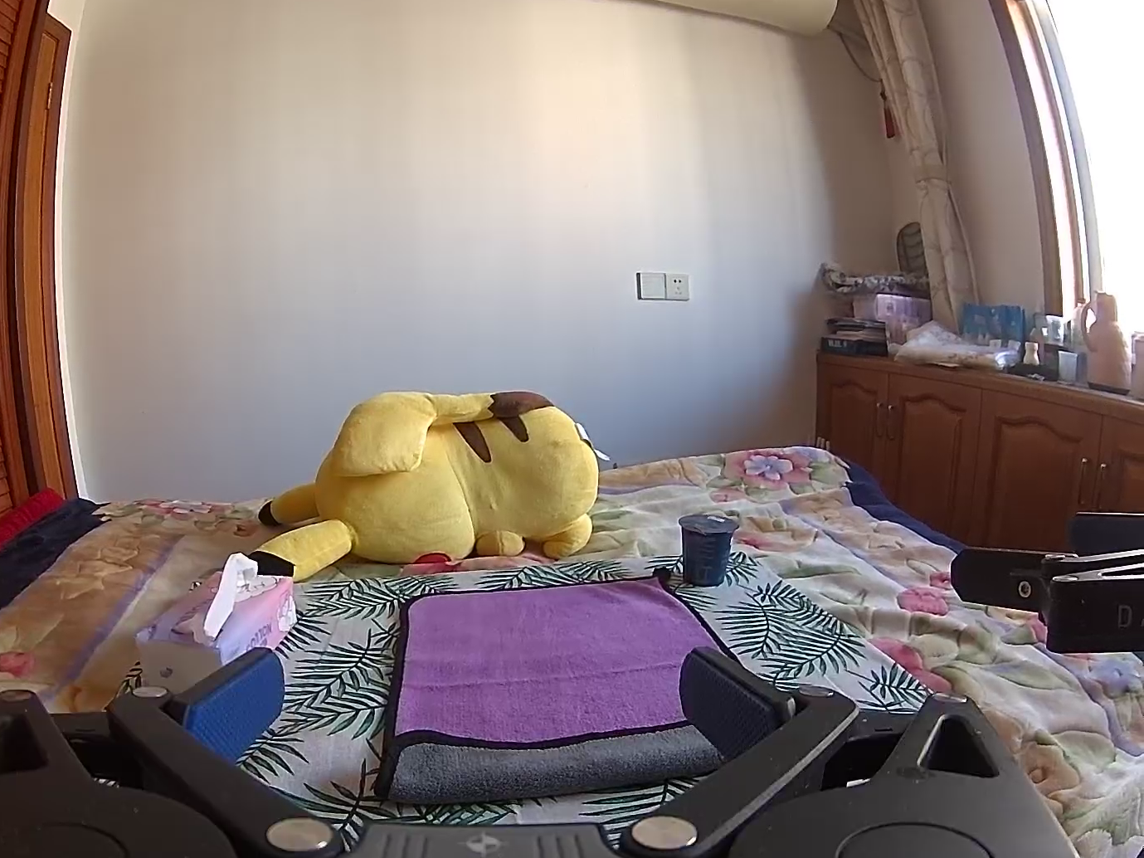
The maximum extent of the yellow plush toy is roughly 15.0 inches.
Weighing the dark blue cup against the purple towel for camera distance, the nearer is the purple towel.
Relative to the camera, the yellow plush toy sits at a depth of 32.2 inches.
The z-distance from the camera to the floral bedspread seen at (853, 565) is 28.5 inches.
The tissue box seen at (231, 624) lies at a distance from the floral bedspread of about 29.4 inches.
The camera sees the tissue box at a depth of 18.7 inches.
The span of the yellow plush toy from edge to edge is 8.3 inches.
